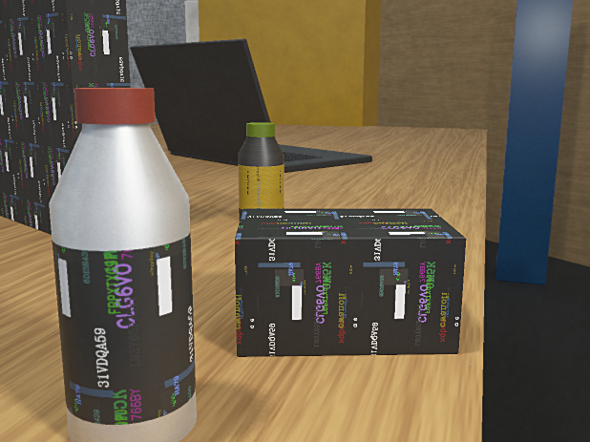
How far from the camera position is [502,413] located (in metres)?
1.815

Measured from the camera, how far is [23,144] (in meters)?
0.625

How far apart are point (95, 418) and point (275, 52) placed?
195.8 centimetres

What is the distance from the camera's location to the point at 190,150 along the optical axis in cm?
120.2

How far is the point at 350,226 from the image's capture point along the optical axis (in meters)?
0.355

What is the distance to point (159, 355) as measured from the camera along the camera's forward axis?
0.250m

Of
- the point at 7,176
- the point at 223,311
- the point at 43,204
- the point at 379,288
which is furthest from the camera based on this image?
the point at 7,176

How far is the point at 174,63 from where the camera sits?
43.00 inches

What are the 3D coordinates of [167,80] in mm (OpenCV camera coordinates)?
(-230, -254, 1137)

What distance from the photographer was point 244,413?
0.939ft

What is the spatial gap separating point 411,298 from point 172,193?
15.5cm

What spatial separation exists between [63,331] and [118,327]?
0.027 meters

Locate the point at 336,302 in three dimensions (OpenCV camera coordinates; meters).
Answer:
(0.023, 0.044, 0.339)

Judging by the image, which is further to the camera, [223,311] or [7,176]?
[7,176]

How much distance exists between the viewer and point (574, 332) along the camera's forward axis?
2404 millimetres

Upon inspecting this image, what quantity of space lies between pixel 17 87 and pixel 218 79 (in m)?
0.444
